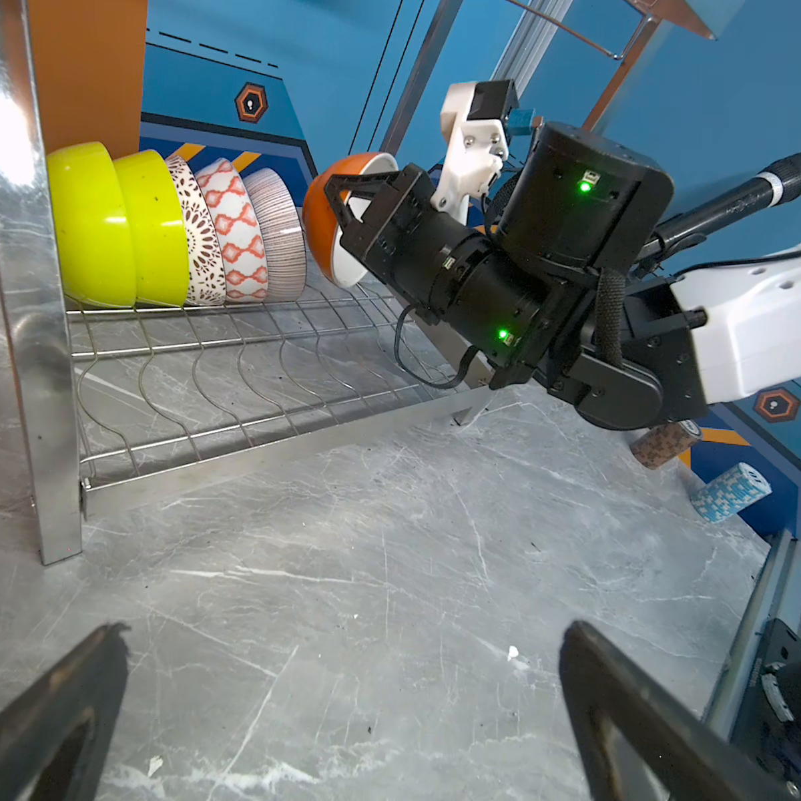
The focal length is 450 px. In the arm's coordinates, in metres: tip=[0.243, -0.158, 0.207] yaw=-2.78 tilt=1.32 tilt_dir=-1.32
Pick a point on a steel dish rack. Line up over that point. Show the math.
Steel dish rack: at (18, 241)
Where the gripper would land: (195, 798)
Error right in the picture ≈ -0.118 m
Error up in the picture ≈ 0.115 m
Picture right, in the arm's axes = (cos(yaw), sin(yaw)) = (cos(-2.78), sin(-2.78)) = (-0.935, -0.354)
Picture up, in the arm's axes = (-sin(yaw), cos(yaw)) = (0.354, -0.935)
Move = error right × picture right + error up × picture up = -0.118 × (-0.935, -0.354) + 0.115 × (0.354, -0.935) = (0.151, -0.066) m
New position = tip + move = (0.243, -0.158) + (0.151, -0.066) = (0.394, -0.224) m
Distance to move = √(0.151² + (-0.066)²) = 0.165 m
Lined up before moving (within 0.02 m)? 0.165 ≥ 0.02, so no
